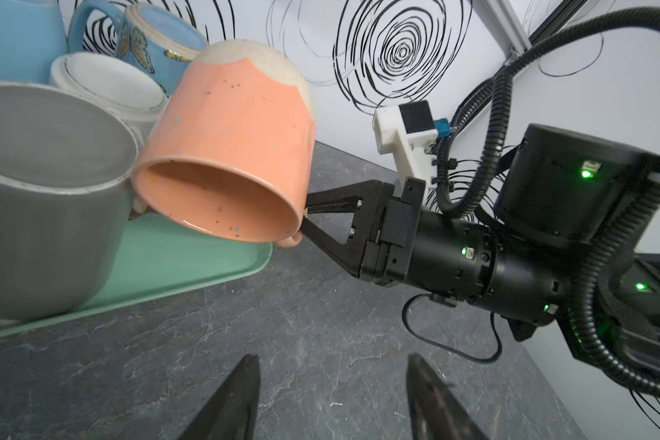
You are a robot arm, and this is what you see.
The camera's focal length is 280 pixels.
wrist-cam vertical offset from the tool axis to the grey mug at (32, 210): Up by 0.029 m
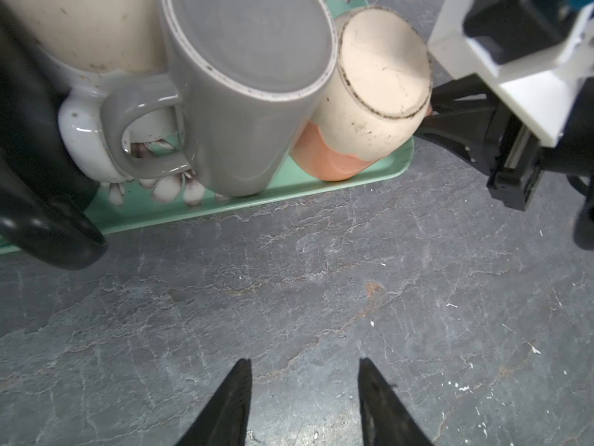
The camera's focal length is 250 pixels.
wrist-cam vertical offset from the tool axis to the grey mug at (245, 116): Up by 0.079 m
